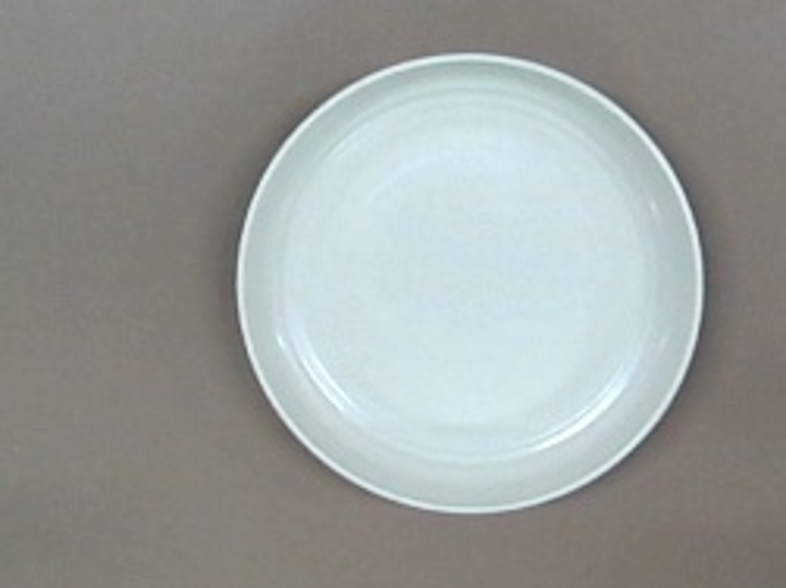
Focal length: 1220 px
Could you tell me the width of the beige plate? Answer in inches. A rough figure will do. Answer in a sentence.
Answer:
It measures about 8 inches.
